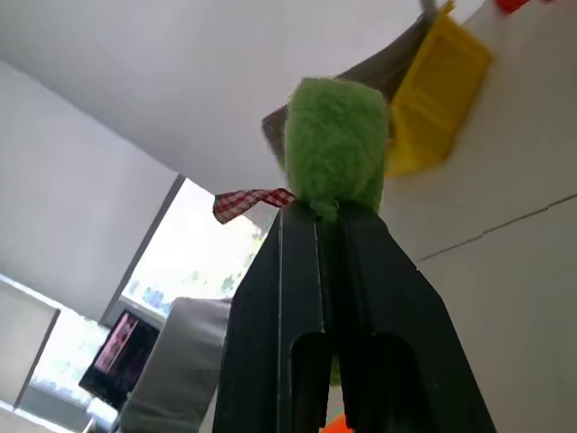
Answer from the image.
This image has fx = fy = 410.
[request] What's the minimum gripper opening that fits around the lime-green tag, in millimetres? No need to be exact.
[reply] 23
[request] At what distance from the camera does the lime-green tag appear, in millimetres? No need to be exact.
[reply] 89
